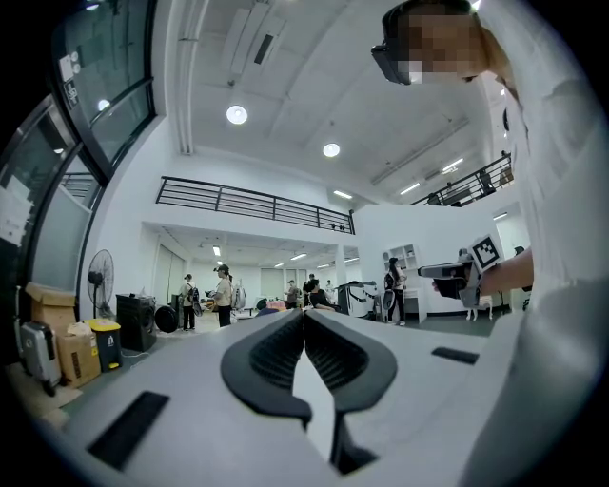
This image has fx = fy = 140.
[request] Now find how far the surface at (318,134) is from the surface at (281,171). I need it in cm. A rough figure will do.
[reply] 194 centimetres
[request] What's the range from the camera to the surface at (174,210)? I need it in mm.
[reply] 2627 millimetres
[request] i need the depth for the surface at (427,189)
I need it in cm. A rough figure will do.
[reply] 602 centimetres
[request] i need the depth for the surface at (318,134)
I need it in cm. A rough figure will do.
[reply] 445 centimetres
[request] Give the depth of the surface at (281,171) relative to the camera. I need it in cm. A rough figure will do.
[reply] 464 centimetres
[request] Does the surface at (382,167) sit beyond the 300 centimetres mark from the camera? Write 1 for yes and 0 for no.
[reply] 1
